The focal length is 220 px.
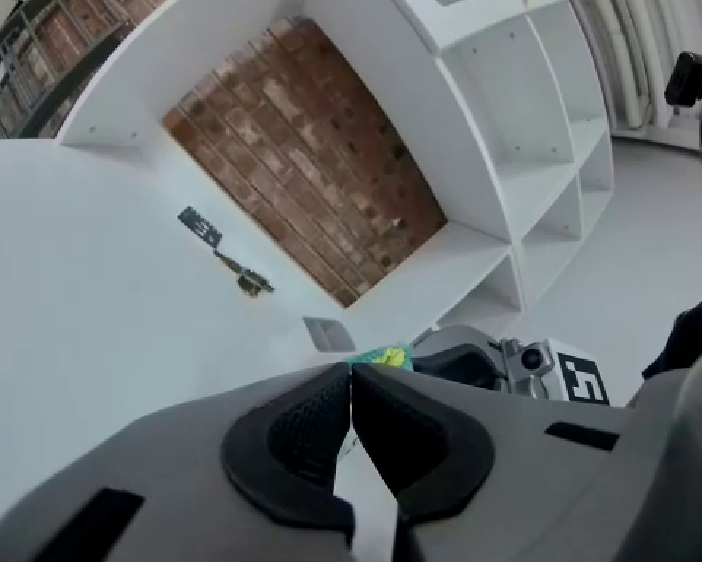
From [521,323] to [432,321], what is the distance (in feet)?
1.476

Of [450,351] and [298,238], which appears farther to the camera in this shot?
[298,238]

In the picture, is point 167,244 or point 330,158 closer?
point 167,244

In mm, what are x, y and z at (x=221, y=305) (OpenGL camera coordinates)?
(-214, -45, -335)

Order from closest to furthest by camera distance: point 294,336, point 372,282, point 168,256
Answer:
point 168,256, point 294,336, point 372,282

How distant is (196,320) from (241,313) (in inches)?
4.17

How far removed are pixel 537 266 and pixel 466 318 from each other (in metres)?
0.300

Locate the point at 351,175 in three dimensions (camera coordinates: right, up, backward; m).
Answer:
(0.001, 0.293, -0.572)

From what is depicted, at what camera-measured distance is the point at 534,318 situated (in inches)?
24.78

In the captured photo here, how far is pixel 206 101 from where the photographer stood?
37.8 centimetres

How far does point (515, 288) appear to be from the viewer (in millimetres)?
521

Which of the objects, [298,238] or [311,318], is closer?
[311,318]

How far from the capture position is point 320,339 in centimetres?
41.9

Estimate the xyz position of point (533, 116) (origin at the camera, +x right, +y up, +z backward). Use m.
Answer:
(0.495, 0.423, -0.393)

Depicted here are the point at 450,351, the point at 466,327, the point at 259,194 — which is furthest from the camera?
the point at 259,194

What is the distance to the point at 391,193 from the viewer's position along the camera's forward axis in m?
0.628

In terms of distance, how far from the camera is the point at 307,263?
0.664 meters

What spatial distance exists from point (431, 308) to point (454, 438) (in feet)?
1.491

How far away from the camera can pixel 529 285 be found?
20.47 inches

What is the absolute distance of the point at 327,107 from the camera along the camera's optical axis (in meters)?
0.466

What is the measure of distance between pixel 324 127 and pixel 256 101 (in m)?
0.190

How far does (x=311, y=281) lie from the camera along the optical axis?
1.942 ft

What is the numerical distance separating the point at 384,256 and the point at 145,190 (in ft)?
2.171
